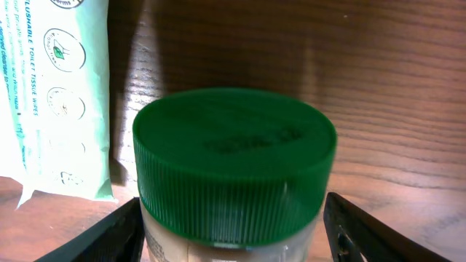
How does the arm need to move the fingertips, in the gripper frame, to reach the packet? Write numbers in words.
Left: fifty-three millimetres, up: sixty-six millimetres and forward: three millimetres

